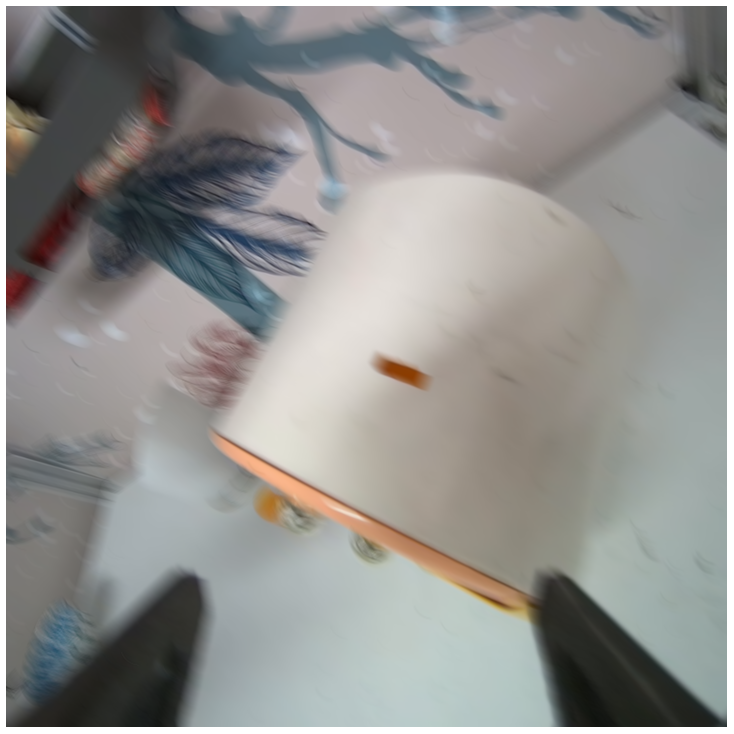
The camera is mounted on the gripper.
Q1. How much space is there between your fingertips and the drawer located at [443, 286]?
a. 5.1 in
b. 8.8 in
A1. a

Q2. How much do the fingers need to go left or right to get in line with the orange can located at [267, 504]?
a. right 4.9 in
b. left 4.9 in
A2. b

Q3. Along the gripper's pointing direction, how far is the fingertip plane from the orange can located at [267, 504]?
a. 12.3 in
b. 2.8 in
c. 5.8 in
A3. a

